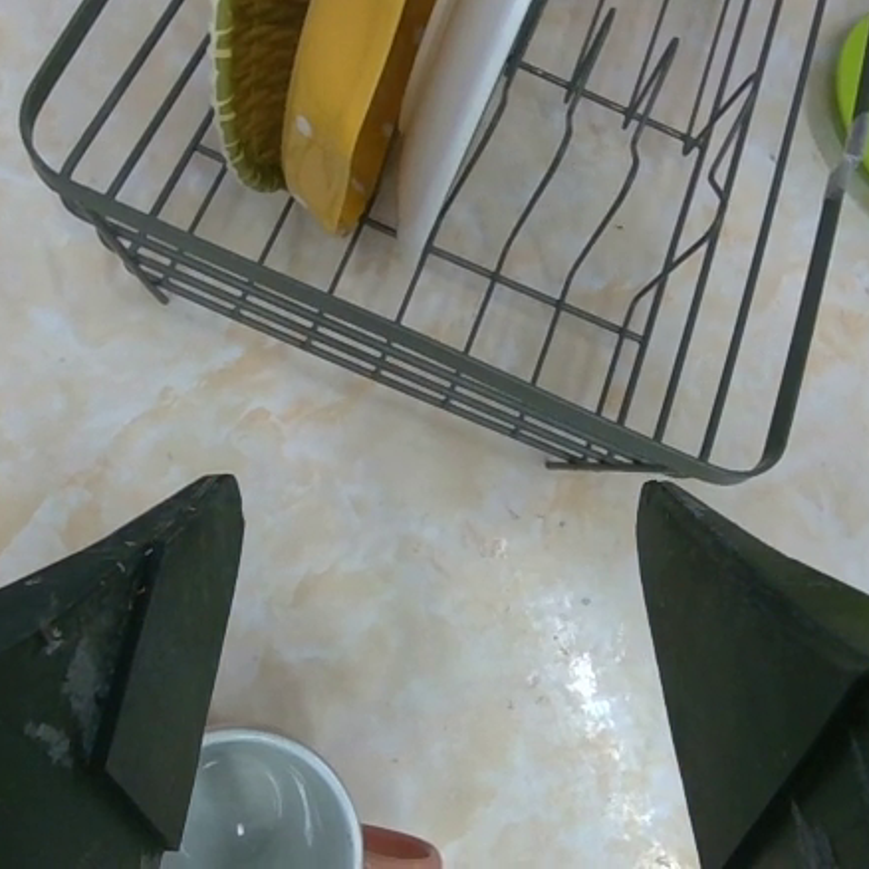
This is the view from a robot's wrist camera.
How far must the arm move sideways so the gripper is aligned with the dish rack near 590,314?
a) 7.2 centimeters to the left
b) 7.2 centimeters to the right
b
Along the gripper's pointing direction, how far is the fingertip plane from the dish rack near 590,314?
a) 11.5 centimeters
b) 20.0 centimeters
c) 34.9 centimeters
b
